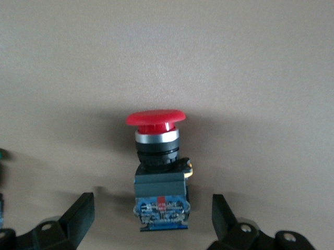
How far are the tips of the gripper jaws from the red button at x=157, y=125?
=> 70 mm
